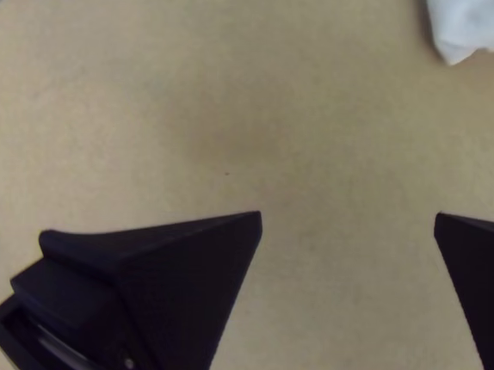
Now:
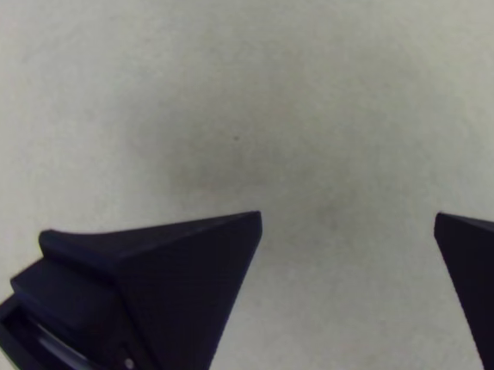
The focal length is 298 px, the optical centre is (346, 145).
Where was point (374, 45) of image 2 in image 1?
[350, 83]
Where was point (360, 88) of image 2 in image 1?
[335, 125]
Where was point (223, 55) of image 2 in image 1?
[213, 99]
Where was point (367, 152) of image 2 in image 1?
[342, 183]
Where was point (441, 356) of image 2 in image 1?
[415, 362]
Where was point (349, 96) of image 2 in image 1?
[326, 134]
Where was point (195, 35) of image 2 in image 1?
[188, 80]
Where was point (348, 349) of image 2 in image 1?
[327, 354]
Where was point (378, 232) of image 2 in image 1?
[352, 253]
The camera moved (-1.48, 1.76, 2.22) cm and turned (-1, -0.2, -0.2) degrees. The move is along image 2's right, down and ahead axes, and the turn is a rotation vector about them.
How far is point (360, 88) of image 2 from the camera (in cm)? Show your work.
In image 1: (335, 125)
Lens distortion: small
With the camera's turn undone = (335, 125) rotated by (1, 0.2, 0.2) degrees = (336, 120)
Shift in y = 120 − 88 = 32 px
Pixels from centre = 120 − 145 = -25 px
Depth = (focal length × move down − pixels from centre × move ahead) ÷ shift = (298 × 1.76 − (-25) × 2.22) ÷ 32 = (524.48 − (-55.5)) ÷ 32 = 579.98 ÷ 32 = 18.1 cm
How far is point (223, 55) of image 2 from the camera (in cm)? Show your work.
In image 1: (213, 99)
Lens distortion: too large to triangulate
Depth by eye ≈ 15.1 cm
